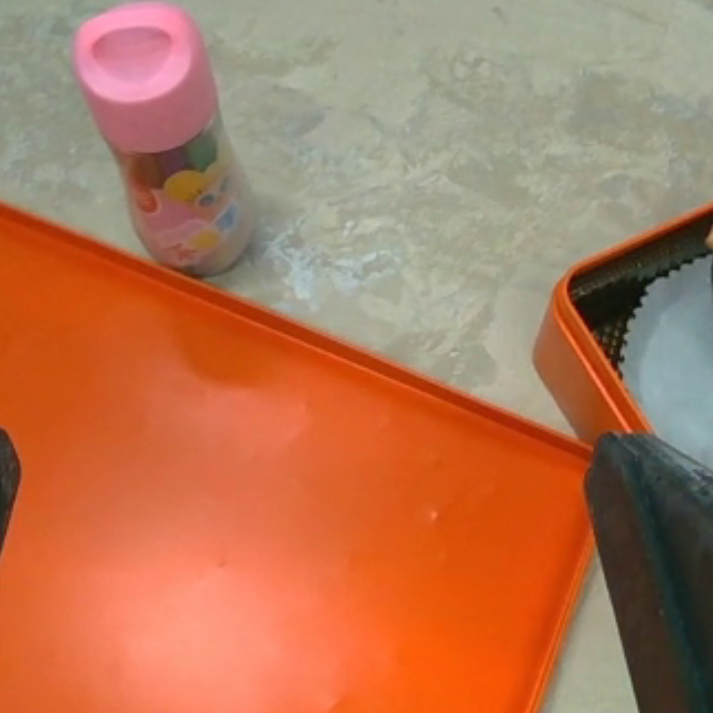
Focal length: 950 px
**What's the distance to the orange lid from the camera position in centimetres? Answer in JSON.**
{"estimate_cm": 34.8}

**What's the distance to the pink-capped bottle from the camera position in centimetres? Answer in JSON.**
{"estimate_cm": 29.7}

**What does the pink-capped bottle measure across in centimetres? Answer in JSON.**
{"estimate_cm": 3.7}

**I'd like to know the distance between the pink-capped bottle located at (140, 56) and the orange lid located at (297, 554). Measure in centimetres. Answer in JSON.**
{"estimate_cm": 18.3}

